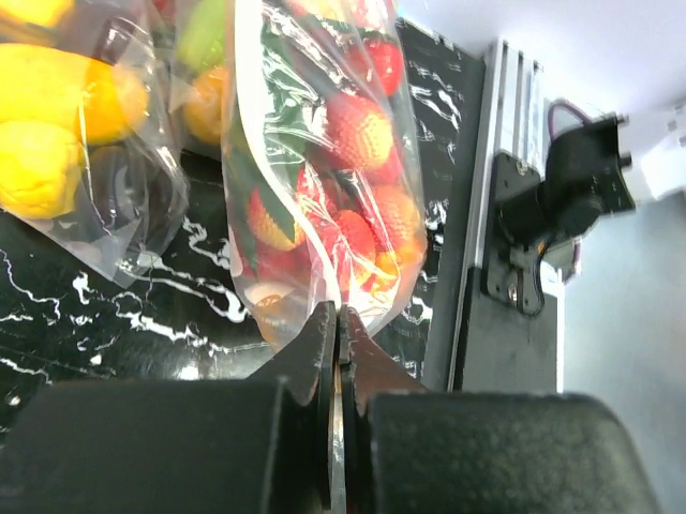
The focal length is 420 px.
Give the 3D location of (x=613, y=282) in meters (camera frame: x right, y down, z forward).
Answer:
(0.353, 0.028, 0.543)

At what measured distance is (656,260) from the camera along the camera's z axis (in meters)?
0.597

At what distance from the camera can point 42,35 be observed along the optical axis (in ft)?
0.992

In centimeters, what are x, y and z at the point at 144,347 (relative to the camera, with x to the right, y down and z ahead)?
(-14.5, 6.3, 30.0)

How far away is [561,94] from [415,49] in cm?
26.8

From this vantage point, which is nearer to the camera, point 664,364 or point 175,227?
point 175,227

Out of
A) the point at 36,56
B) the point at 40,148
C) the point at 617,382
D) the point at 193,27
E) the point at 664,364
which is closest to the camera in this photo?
the point at 40,148

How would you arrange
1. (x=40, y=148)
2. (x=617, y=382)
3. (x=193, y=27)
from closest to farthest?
(x=40, y=148)
(x=193, y=27)
(x=617, y=382)

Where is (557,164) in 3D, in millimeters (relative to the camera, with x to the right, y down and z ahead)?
(197, -89, 384)

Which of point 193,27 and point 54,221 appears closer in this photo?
point 54,221

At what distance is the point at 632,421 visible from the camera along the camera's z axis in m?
0.475

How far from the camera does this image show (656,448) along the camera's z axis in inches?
18.72

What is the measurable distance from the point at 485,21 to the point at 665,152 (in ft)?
1.250

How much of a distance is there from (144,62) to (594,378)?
537 mm

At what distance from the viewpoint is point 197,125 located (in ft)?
1.056

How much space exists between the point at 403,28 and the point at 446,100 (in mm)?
111

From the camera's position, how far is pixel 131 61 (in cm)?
29.0

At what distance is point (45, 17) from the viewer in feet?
1.006

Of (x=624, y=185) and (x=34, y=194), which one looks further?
(x=624, y=185)

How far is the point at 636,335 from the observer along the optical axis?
1.727 feet

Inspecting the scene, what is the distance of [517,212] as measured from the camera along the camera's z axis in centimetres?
45.0

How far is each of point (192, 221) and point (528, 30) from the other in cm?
55.1

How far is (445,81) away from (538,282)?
27.9cm
